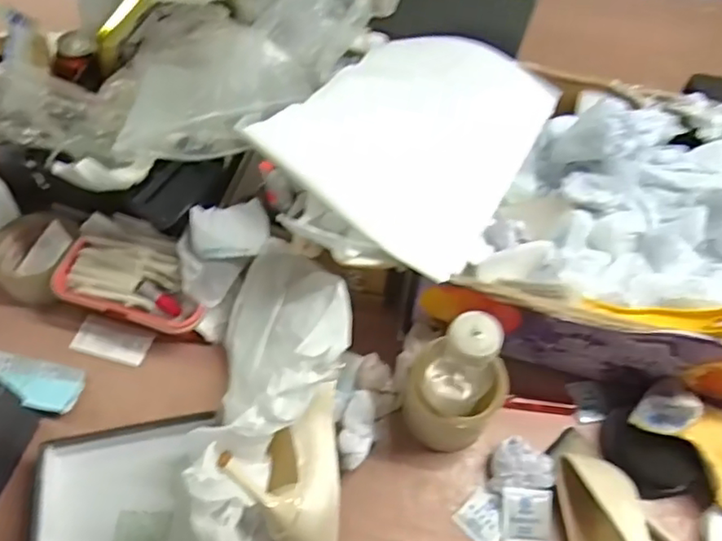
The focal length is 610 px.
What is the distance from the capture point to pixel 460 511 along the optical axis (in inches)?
22.80

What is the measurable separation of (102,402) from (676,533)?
1.885 feet

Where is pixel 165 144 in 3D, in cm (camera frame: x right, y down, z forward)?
(-19.5, -12.5, 60.8)

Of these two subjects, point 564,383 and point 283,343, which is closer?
point 283,343

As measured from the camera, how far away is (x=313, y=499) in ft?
1.740

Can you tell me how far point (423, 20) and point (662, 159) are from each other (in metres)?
0.323

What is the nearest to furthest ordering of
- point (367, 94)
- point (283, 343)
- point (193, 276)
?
point (283, 343), point (193, 276), point (367, 94)

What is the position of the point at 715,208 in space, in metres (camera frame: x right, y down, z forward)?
(0.364, -0.063, 0.626)

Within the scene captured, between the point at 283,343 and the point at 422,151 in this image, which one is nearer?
the point at 283,343

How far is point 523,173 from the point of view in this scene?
684 millimetres

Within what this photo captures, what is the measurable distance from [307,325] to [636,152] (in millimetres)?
393

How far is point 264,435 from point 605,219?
418mm

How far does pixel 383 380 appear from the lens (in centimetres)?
62.7

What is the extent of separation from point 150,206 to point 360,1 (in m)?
0.325

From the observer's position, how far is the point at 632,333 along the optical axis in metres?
0.537

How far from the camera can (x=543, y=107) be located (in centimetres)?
69.8

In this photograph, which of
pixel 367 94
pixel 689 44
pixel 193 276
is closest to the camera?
pixel 193 276

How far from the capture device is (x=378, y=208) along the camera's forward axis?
1.913 ft

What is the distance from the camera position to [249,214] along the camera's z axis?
613 millimetres

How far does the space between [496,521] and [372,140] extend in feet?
1.286

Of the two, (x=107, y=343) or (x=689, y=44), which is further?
(x=689, y=44)

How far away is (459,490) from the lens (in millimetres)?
594

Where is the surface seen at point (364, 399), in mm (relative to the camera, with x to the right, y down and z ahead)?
(3, 121, 574)
